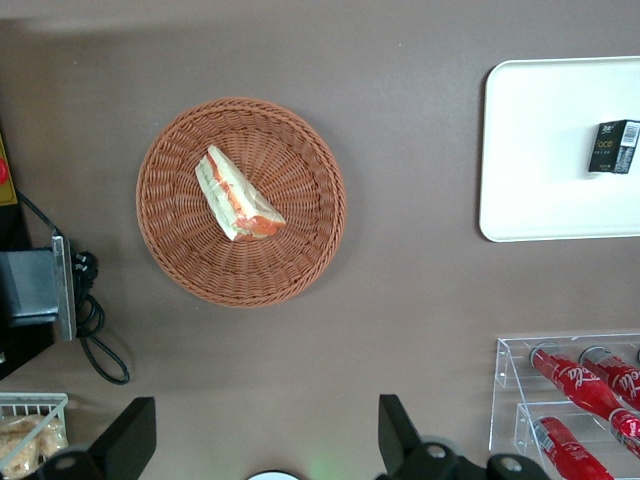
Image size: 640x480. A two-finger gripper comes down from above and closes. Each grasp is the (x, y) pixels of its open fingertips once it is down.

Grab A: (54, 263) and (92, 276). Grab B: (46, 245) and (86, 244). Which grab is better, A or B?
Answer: A

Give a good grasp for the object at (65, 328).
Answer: [[53, 293], [95, 287]]

